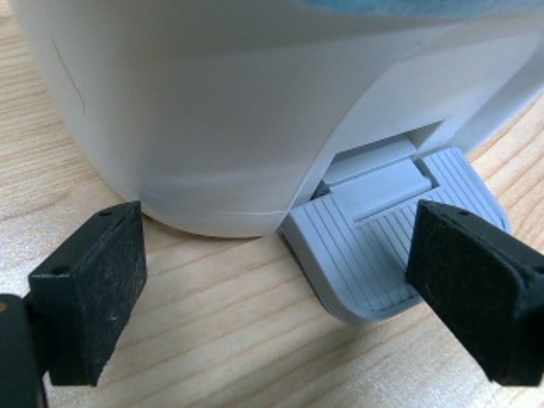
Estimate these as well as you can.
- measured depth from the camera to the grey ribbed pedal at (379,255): 9.8 cm.
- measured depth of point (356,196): 10.3 cm.
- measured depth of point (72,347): 6.0 cm.
